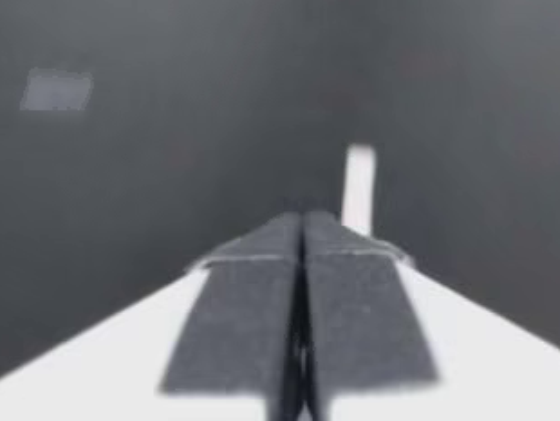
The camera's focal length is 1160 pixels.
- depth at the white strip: 38.7cm
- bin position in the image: not in this picture
